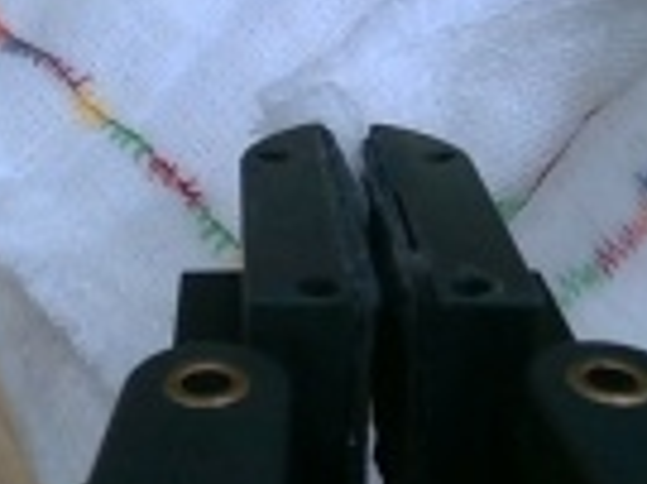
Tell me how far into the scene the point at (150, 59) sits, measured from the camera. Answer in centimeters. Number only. 18.4
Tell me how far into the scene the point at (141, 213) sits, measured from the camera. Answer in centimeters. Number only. 17.4
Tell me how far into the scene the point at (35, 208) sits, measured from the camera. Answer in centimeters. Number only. 17.0
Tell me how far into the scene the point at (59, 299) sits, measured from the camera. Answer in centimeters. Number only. 16.3
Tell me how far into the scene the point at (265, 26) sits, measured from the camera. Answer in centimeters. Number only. 19.1
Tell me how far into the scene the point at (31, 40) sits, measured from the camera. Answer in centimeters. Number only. 18.2
